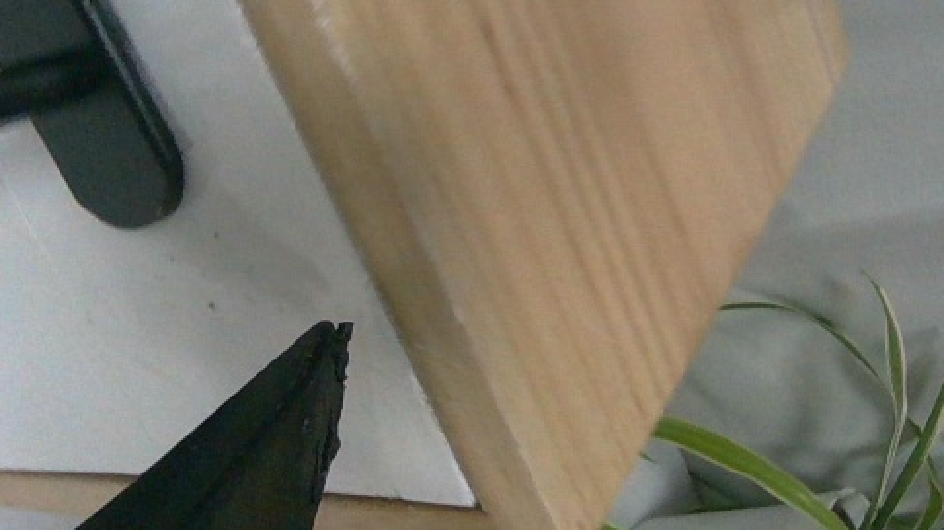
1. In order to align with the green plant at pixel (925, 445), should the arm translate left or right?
right
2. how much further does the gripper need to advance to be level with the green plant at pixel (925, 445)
7.9 inches
